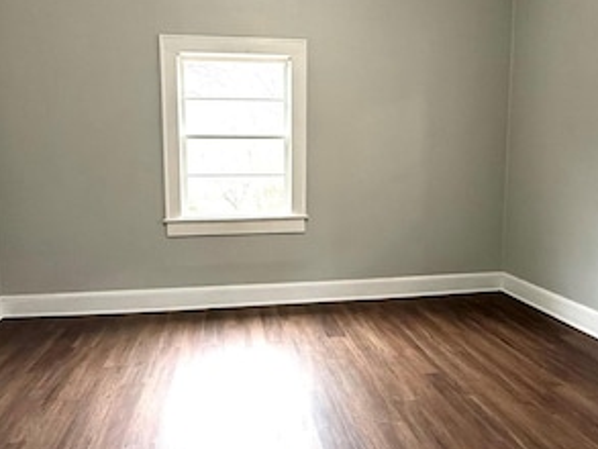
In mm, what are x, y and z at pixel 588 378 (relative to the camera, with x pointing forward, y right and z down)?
(2816, 1626, 857)

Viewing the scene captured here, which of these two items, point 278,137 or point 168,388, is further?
point 278,137

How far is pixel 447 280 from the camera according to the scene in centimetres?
451

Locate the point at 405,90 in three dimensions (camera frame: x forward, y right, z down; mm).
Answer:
(4249, 902, -1126)

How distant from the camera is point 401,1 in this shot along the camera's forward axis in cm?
415

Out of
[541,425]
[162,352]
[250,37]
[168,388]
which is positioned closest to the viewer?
[541,425]

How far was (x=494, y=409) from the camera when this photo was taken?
8.24ft

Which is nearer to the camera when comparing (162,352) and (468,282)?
(162,352)

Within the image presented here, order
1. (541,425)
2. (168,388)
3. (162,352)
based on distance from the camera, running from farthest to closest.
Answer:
(162,352) → (168,388) → (541,425)

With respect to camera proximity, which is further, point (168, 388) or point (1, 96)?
point (1, 96)

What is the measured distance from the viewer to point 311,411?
8.26 feet

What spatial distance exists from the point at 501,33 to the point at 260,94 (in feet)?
6.97

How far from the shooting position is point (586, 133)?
137 inches

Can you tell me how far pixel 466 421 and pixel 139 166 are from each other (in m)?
2.93

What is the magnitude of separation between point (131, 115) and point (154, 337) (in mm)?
1677

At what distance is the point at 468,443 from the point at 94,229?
10.1 ft

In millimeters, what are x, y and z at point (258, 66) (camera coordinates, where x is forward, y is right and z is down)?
(4136, -317, -1282)

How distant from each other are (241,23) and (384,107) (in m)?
1.32

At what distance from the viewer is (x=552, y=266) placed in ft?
12.8

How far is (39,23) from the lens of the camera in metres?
3.77

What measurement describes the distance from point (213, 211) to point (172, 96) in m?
0.95

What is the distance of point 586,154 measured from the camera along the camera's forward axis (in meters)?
3.49

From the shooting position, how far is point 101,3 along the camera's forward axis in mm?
3808
